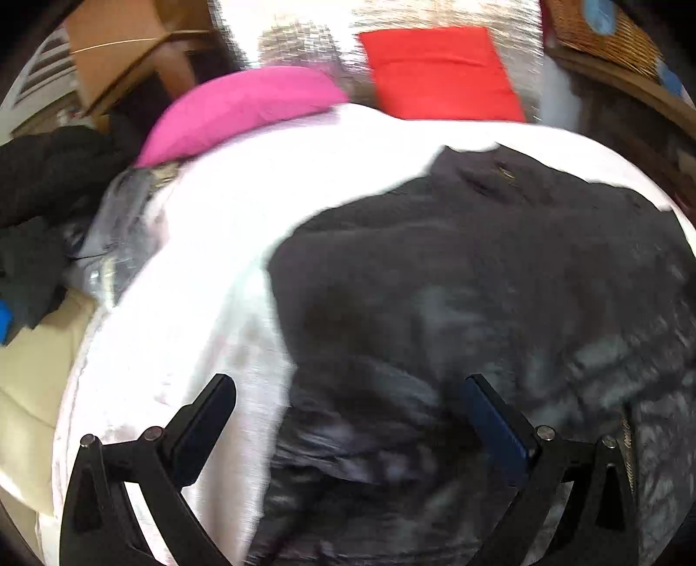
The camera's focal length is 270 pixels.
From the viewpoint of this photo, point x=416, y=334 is 13.4 cm away.
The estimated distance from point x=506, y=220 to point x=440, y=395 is 13.9 cm.
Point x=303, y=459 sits 12.7 cm from the camera.
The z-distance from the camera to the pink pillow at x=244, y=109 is 31.6 cm.
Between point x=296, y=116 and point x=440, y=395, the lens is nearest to point x=440, y=395.
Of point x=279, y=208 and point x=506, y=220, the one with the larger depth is point x=279, y=208.
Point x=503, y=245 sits 15.1 cm from the camera.
